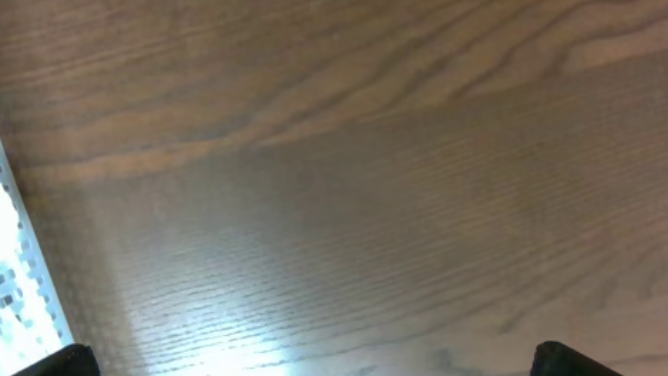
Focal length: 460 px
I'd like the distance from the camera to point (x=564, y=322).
0.357 meters
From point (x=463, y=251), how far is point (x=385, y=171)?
0.084 meters
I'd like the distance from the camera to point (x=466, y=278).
0.348 meters
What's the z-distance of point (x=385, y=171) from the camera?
0.335 meters
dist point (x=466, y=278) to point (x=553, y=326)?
0.080 meters
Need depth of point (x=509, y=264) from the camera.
0.349 meters
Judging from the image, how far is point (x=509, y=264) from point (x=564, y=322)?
0.066 meters
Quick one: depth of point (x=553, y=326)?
0.357 meters
